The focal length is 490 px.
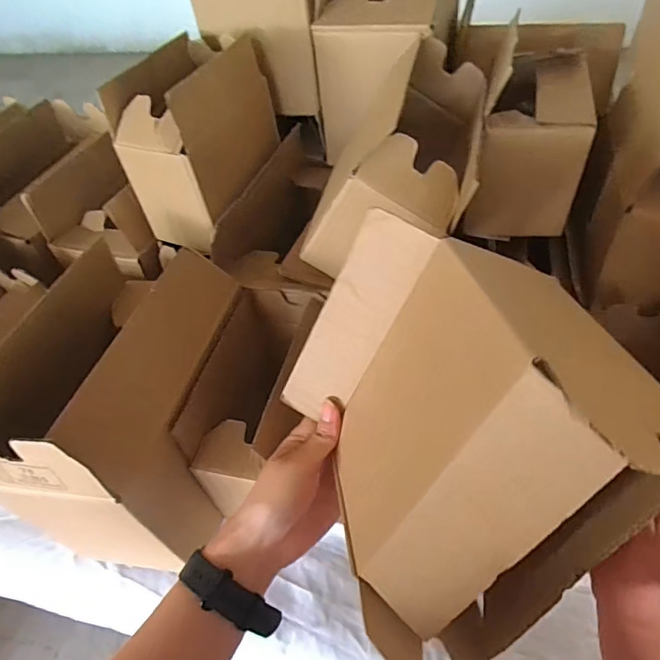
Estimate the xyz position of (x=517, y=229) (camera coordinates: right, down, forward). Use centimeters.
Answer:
(18.6, -10.0, 48.5)

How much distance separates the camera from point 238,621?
1.061ft

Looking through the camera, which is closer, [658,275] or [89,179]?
[658,275]

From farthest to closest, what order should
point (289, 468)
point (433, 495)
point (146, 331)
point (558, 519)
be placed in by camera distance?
point (146, 331) > point (289, 468) > point (433, 495) > point (558, 519)

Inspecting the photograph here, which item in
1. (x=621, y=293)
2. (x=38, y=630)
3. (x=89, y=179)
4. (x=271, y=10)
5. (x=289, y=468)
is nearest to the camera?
(x=289, y=468)

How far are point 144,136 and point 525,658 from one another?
561 mm

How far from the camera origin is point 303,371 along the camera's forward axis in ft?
1.20

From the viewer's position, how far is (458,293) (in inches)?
10.30

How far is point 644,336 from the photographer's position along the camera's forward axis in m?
0.43

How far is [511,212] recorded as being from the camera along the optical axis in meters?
0.47

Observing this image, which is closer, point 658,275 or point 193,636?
point 193,636

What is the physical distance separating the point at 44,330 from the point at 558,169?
0.47 metres

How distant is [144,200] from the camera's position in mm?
515

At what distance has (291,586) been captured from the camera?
0.46 m

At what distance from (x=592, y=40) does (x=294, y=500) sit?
1.914 feet

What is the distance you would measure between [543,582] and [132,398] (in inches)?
12.03

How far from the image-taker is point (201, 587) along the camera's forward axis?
0.32m

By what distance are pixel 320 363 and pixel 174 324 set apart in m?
0.15

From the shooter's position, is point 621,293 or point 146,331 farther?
point 621,293

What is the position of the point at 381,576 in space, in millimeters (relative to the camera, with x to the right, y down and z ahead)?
(29, 140, 278)

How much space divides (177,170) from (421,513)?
1.194ft

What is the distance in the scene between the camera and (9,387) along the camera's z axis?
38.3 cm

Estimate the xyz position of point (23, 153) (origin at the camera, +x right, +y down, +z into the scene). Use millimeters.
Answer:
(-443, -255, 708)
